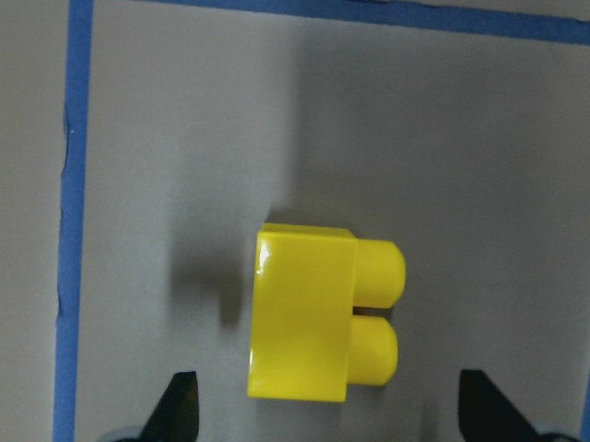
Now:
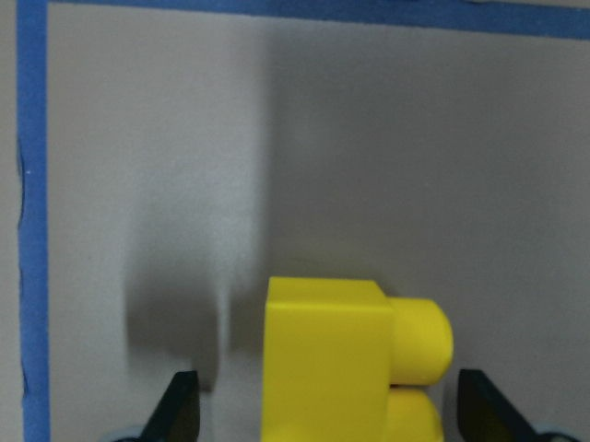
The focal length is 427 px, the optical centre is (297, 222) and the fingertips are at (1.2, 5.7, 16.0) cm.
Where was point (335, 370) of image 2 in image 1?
[309, 287]
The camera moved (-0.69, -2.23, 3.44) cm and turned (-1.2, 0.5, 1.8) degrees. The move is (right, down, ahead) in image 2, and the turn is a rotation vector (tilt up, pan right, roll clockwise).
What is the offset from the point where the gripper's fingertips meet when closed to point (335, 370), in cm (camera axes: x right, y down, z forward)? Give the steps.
Match in image 1: (309, 287)
Lens distortion: small
Without the rotation = (309, 287) rotated by (1.2, -0.5, -1.8) degrees = (307, 278)
Parallax in y = 278 - 370 = -92 px
Pixels from centre = 278 - 222 = 56 px
Depth = (focal length · move down - pixels from centre · move ahead) / parallax = (427 · (-2.23) - 56 · 3.44) / (-92) = (-952.21 - 192.64) / (-92) = -1144.85 / (-92) = 12.4 cm
Right of the camera = (x - centre x) · depth / focal length = (335 - 297) · 12.4 / 427 = 1.1 cm
Down from the camera = (y - centre y) · depth / focal length = (370 - 222) · 12.4 / 427 = 4.3 cm
From the fingertips = (right, down, depth) - fingertips = (1.1, 4.3, 12.4) - (1.2, 5.7, 16.0) = (-0.1, -1.4, -3.6) cm
Between the fingers? no
